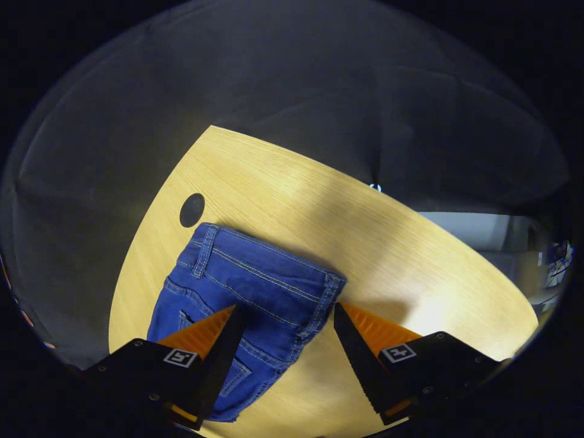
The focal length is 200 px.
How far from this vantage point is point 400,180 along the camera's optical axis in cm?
63.6

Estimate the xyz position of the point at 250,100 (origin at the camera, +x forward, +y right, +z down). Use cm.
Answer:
(30.8, -7.6, -26.5)

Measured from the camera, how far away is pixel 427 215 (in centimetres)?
76.7

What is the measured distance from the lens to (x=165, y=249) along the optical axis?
25.9 cm

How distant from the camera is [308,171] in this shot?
20.5 cm

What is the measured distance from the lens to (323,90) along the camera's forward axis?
1.057ft

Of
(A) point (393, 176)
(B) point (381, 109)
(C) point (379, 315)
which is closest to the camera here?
(C) point (379, 315)

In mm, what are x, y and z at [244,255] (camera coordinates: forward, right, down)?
(166, -42, 37)

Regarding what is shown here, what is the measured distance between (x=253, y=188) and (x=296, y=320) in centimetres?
16.7

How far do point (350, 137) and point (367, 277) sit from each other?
0.46 m

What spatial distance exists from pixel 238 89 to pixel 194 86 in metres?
0.09

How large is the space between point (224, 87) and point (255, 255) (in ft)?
1.08

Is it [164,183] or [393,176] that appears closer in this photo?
[164,183]

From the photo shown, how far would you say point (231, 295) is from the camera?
0.16 meters

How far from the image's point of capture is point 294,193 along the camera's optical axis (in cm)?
20.2

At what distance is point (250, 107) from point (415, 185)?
0.65 m

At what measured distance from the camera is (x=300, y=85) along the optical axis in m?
0.30

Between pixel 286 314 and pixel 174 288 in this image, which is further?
pixel 174 288

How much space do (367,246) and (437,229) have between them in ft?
0.23

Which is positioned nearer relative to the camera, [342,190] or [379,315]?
[379,315]

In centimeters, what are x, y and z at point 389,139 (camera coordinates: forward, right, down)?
(47.0, 28.6, -26.4)

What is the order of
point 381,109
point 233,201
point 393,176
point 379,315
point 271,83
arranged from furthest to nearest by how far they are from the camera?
point 393,176 → point 381,109 → point 271,83 → point 233,201 → point 379,315

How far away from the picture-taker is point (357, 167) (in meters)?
0.61
